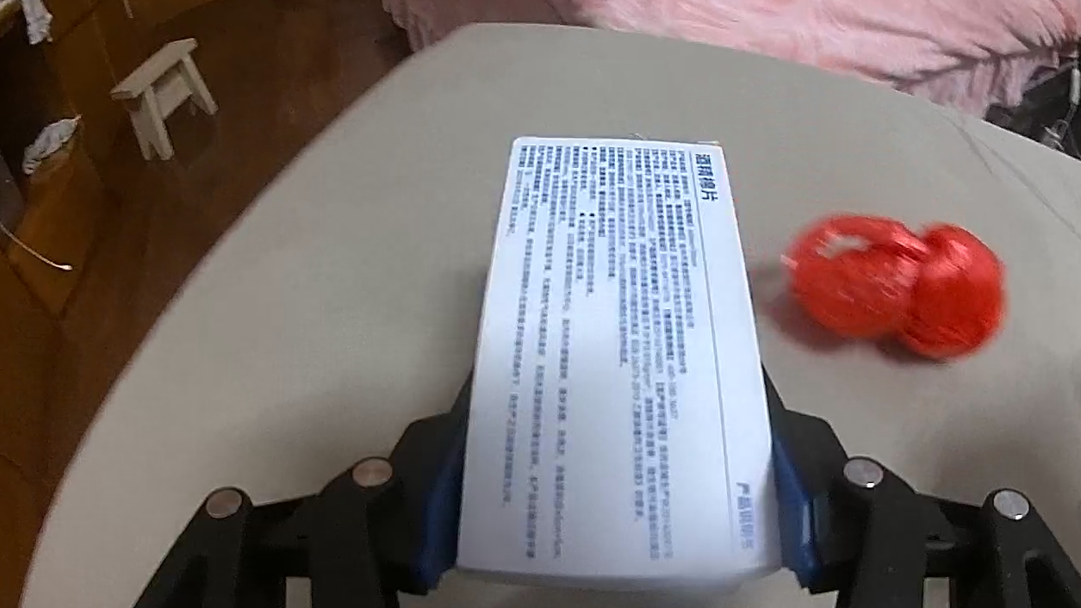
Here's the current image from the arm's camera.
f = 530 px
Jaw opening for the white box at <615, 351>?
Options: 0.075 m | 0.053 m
0.053 m
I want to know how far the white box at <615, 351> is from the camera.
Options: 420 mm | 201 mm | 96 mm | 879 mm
96 mm
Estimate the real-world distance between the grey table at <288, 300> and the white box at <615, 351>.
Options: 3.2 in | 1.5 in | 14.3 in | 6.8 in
6.8 in
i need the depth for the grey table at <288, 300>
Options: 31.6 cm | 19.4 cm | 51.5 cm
19.4 cm
